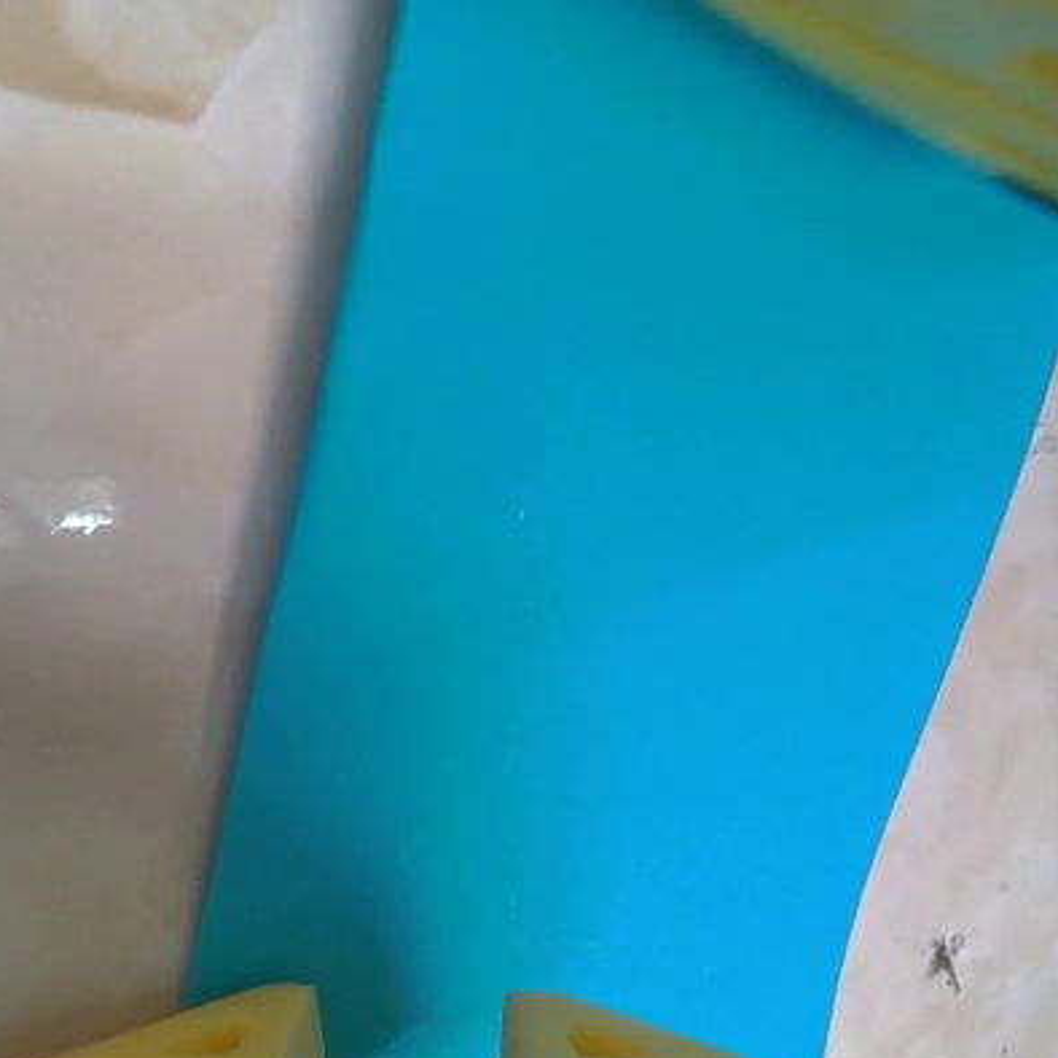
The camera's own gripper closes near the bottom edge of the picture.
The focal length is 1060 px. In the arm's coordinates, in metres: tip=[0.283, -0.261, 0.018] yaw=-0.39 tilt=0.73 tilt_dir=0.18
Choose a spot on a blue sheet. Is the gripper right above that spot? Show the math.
Blue sheet: pixel (694, 355)
Going straight down, the gripper lands at: (362, 1012)
Gap right in the picture ≈ 0.042 m
Gap up in the picture ≈ 0.066 m
Picture right, in the arm's axes = (cos(yaw), sin(yaw)) = (cos(-0.39), sin(-0.39)) = (0.925, -0.380)
Picture up, in the arm's axes = (-sin(yaw), cos(yaw)) = (0.380, 0.925)
Move = gap right × picture right + gap up × picture up = 0.042 × (0.925, -0.380) + 0.066 × (0.380, 0.925) = (0.064, 0.045) m
Goal = tip + move = (0.283, -0.261) + (0.064, 0.045) = (0.347, -0.216) m
Distance to move = √(0.064² + 0.045²) = 0.078 m
Lined up (within 0.02 m)? 0.078 ≥ 0.02, so no
